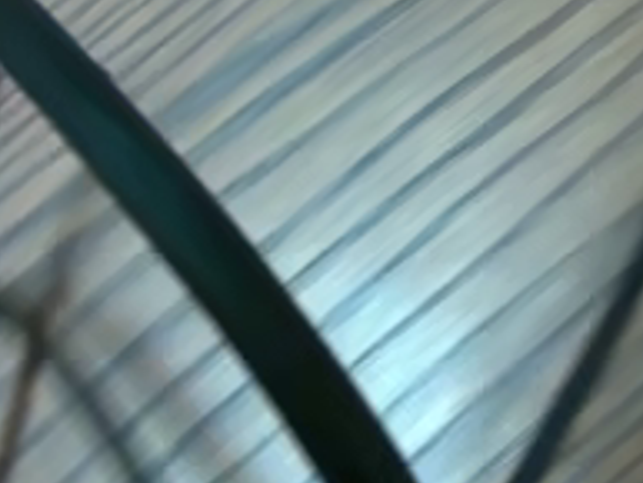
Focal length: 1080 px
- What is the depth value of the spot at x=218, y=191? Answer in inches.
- 8.4 in
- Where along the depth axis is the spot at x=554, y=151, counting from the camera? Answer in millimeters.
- 199 mm
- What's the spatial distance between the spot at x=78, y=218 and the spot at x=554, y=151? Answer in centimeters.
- 9.0 cm
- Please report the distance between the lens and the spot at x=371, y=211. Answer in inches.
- 8.1 in
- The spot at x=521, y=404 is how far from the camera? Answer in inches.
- 7.7 in
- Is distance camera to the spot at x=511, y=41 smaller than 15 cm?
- no
